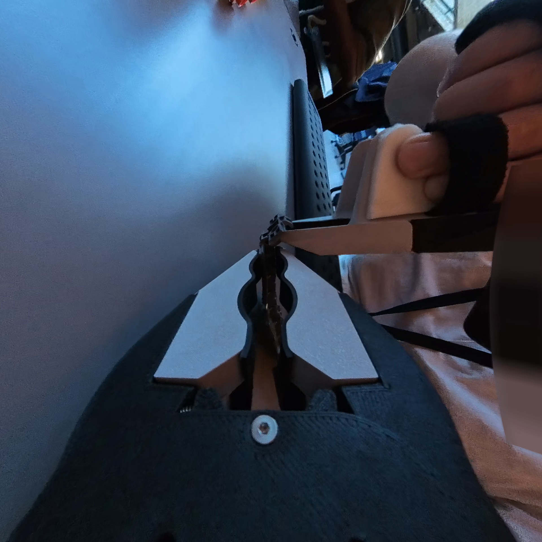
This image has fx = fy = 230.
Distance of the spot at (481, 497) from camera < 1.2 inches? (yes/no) no
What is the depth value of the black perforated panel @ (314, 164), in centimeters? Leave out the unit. 32.3
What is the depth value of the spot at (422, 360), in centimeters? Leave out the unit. 27.8
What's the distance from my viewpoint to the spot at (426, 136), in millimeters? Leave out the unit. 98
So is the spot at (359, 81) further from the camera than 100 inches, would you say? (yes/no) no
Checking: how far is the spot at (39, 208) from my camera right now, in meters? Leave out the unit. 0.077
